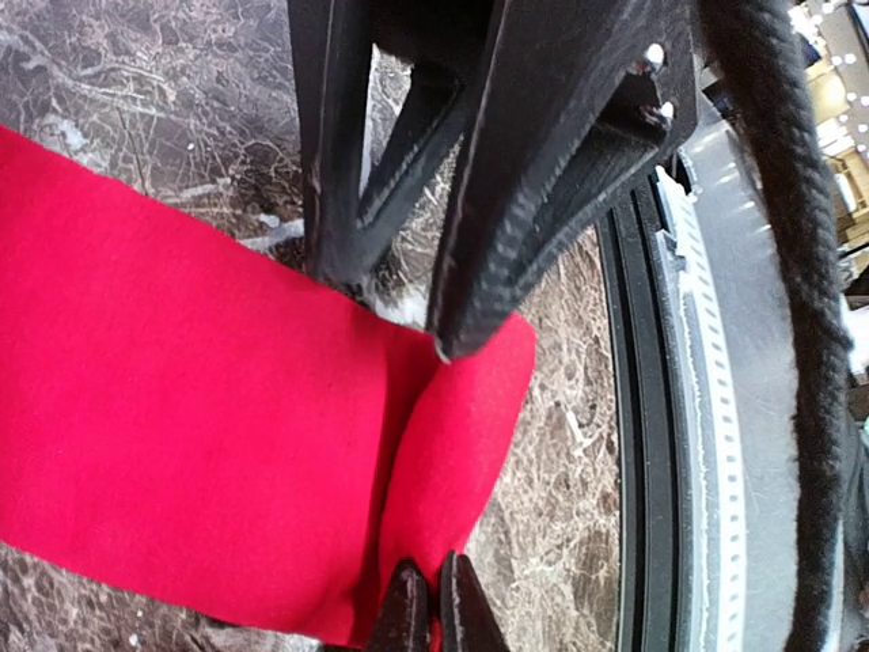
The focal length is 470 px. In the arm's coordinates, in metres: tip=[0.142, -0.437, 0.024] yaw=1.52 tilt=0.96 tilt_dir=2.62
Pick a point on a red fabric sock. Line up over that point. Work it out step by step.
Red fabric sock: at (231, 447)
Going straight down, the gripper lands at: (409, 567)
Offset right in the picture ≈ -0.041 m
Offset up in the picture ≈ 0.024 m
Picture right, in the arm's axes = (cos(yaw), sin(yaw)) = (cos(1.52), sin(1.52)) = (0.051, 0.999)
Picture up, in the arm's axes = (-sin(yaw), cos(yaw)) = (-0.999, 0.051)
Move = offset right × picture right + offset up × picture up = -0.041 × (0.051, 0.999) + 0.024 × (-0.999, 0.051) = (-0.026, -0.040) m
Goal = tip + move = (0.142, -0.437) + (-0.026, -0.040) = (0.116, -0.477) m
Length of the move = √((-0.026)² + (-0.040)²) = 0.048 m
Already lined up (within 0.02 m)? 0.048 ≥ 0.02, so no
